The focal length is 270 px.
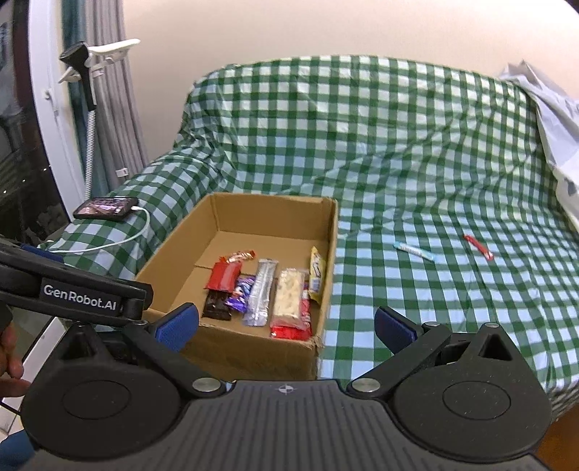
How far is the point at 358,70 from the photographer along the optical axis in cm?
65.1

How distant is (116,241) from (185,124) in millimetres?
604

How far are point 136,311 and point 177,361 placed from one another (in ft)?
0.26

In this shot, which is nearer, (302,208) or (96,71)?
(302,208)

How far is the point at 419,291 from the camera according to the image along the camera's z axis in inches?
18.39

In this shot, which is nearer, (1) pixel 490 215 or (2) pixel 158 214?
(2) pixel 158 214

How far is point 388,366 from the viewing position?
64 millimetres

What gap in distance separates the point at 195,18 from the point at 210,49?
0.526ft

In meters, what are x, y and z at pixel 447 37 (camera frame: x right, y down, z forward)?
(0.540, -0.687, 0.589)

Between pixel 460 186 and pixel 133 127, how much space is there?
1252 millimetres

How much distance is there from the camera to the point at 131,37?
0.76m

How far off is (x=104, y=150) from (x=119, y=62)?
406 mm

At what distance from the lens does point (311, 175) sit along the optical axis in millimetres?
763

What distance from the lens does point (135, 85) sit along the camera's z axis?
2.944 ft

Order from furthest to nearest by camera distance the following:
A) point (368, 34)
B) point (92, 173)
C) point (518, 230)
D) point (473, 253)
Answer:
point (92, 173), point (368, 34), point (518, 230), point (473, 253)

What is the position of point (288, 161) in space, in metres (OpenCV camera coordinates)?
(0.006, -0.238, 0.778)

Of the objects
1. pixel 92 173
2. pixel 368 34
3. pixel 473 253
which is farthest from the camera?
pixel 92 173

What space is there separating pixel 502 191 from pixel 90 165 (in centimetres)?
134.3

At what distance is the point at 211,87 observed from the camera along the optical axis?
731mm

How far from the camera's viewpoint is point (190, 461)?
3.3 cm

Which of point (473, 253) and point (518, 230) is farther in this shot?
point (518, 230)

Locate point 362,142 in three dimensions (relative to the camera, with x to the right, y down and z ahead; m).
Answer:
(0.217, -0.283, 0.715)

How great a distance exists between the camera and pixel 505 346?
0.209 feet
